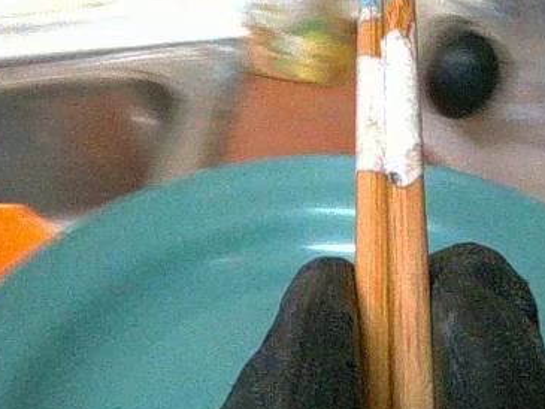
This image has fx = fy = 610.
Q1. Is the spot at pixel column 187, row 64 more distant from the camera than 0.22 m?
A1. yep

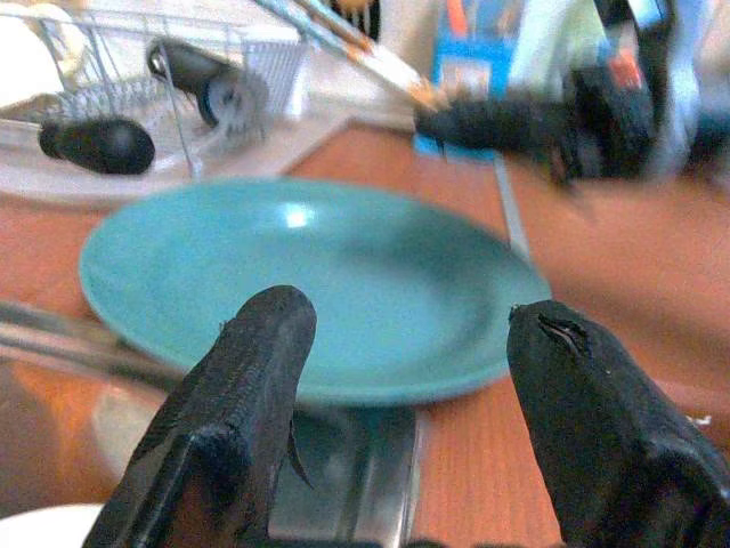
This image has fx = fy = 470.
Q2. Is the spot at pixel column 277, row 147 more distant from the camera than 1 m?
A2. nope

